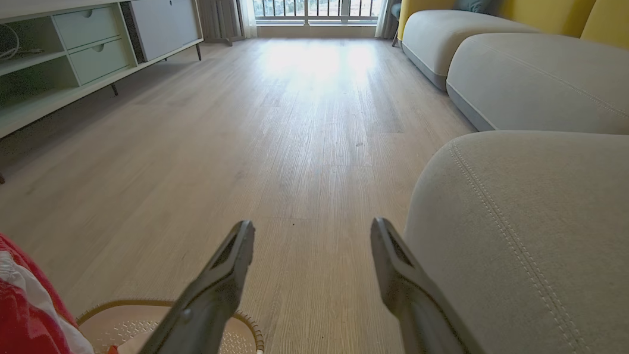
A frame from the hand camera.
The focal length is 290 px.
Input: what's the real distance the low media cabinet at pixel [37, 61] to the surface at [518, 200]
Report lengths in centimeters.
Output: 155.7 centimeters
Input: Where along the depth axis is the low media cabinet at pixel [37, 61], counting from the camera? Report lengths in centimeters.
Output: 106.7 centimeters
Input: Depth comparison between the surface at [206, 331] and the seat at pixel [554, 235]: which is farther?
Output: the seat at pixel [554, 235]
Input: What's the length of the vector from the surface at [611, 2] to the seat at pixel [554, 235]? Report lengths in centimeters.
Output: 156.2 centimeters
Input: What is the depth value of the surface at [247, 103]? Report lengths in centimeters.
Output: 162.3 centimeters
Input: how far away is the surface at [518, 200] from the camera in this shot
Report lengths in centimeters.
Output: 32.8 centimeters
Input: what is distance of the surface at [595, 170] to the camera
Report lengths in centimeters.
Output: 34.2 centimeters
Input: The surface at [219, 195] — depth? Report lengths in centimeters.
Output: 92.6 centimeters
